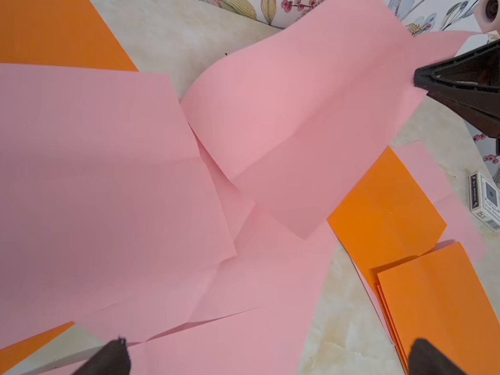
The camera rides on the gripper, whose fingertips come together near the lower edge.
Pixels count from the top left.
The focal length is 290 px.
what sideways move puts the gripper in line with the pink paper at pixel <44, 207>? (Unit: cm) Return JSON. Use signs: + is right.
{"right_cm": -17.0}
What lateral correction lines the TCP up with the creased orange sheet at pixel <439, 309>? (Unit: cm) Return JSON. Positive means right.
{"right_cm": 21.7}
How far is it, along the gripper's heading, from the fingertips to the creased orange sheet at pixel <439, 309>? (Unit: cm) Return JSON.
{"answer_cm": 20.2}
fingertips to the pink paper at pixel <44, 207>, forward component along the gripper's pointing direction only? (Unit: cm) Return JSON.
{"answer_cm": 12.7}
